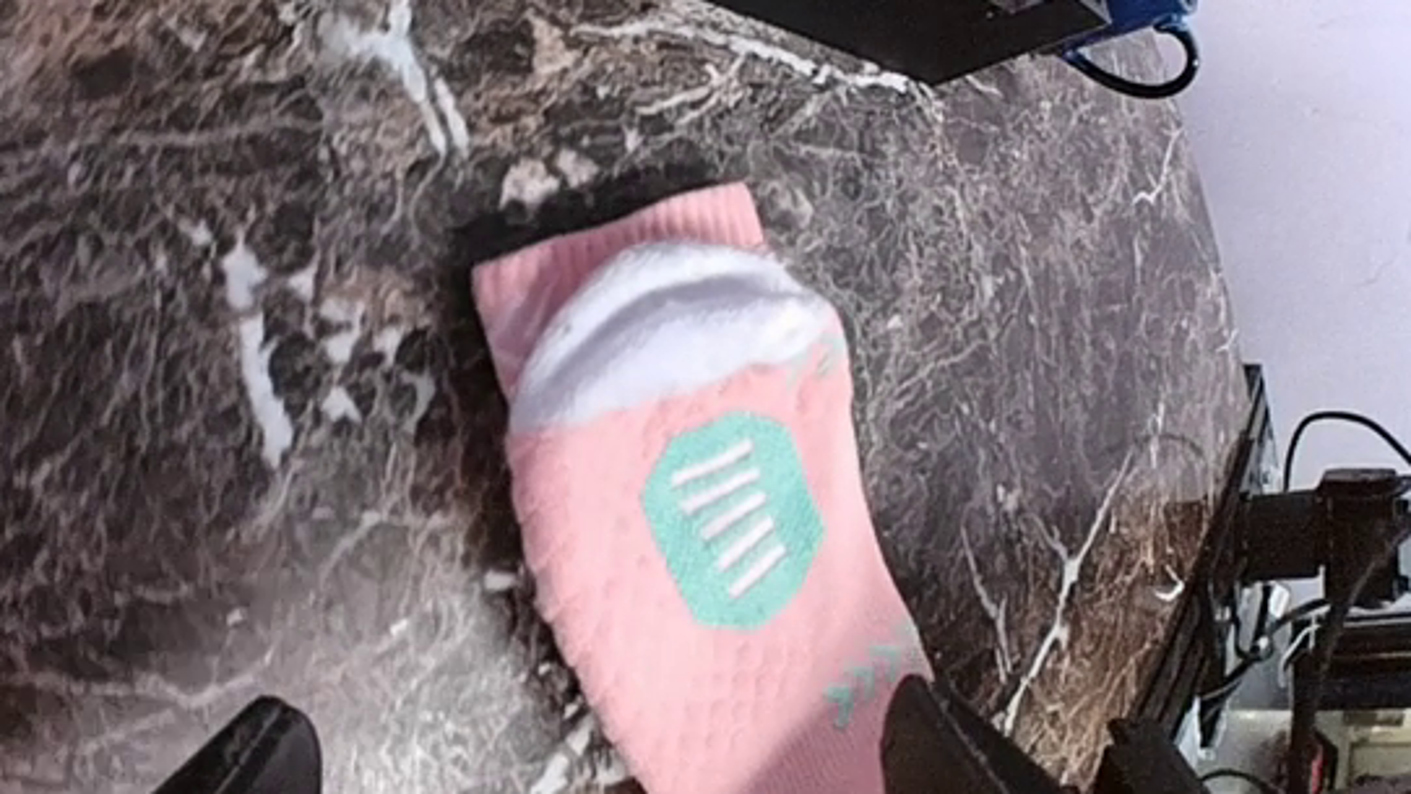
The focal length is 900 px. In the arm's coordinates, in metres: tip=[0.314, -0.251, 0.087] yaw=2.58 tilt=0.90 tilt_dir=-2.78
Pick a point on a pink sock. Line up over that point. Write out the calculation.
Pink sock: pixel (722, 605)
Where the gripper would land: (343, 644)
Error right in the picture ~ 0.079 m
Error up in the picture ~ 0.004 m
Picture right, in the arm's axes = (cos(yaw), sin(yaw)) = (cos(2.58), sin(2.58)) = (-0.846, 0.533)
Picture up, in the arm's axes = (-sin(yaw), cos(yaw)) = (-0.533, -0.846)
Move = error right * picture right + error up * picture up = 0.079 * (-0.846, 0.533) + 0.004 * (-0.533, -0.846) = (-0.069, 0.039) m
New position = tip + move = (0.314, -0.251) + (-0.069, 0.039) = (0.245, -0.212) m
Length of the move = sqrt((-0.069)**2 + 0.039**2) = 0.079 m
Lined up before the move (within 0.02 m)? 0.079 >= 0.02, so no
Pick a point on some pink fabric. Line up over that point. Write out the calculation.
Pink fabric: pixel (722, 719)
Where the gripper would land: (343, 644)
Error right in the picture ~ 0.082 m
Error up in the picture ~ -0.023 m
Picture right, in the arm's axes = (cos(yaw), sin(yaw)) = (cos(2.58), sin(2.58)) = (-0.846, 0.533)
Picture up, in the arm's axes = (-sin(yaw), cos(yaw)) = (-0.533, -0.846)
Move = error right * picture right + error up * picture up = 0.082 * (-0.846, 0.533) + (-0.023) * (-0.533, -0.846) = (-0.057, 0.063) m
New position = tip + move = (0.314, -0.251) + (-0.057, 0.063) = (0.257, -0.188) m
Length of the move = sqrt((-0.057)**2 + 0.063**2) = 0.085 m
Lined up before the move (within 0.02 m)? 0.085 >= 0.02, so no
